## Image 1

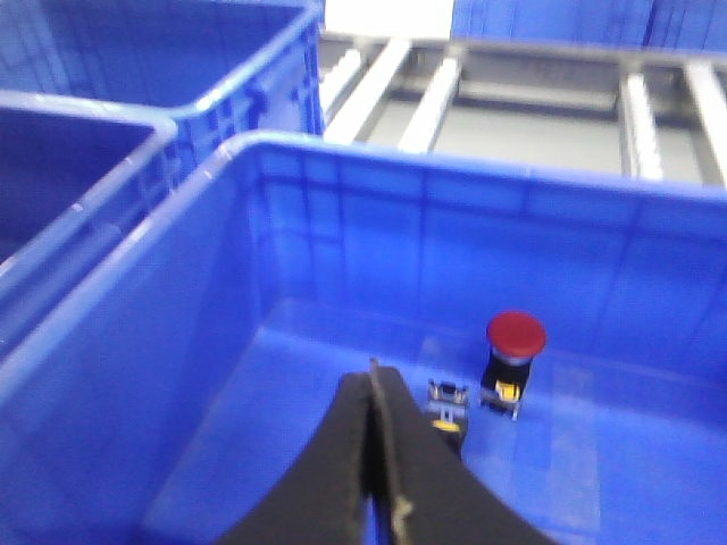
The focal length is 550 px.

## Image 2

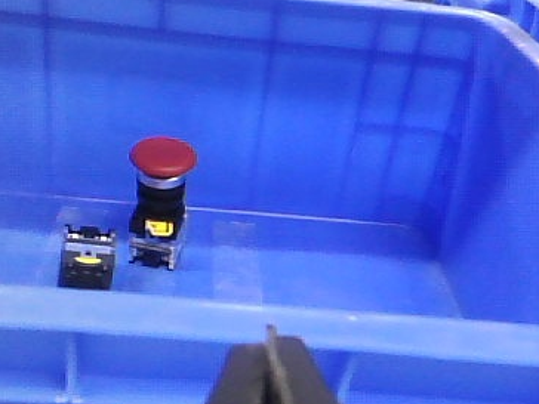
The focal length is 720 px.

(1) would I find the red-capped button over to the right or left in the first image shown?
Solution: Right
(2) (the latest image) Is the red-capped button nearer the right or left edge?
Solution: Left
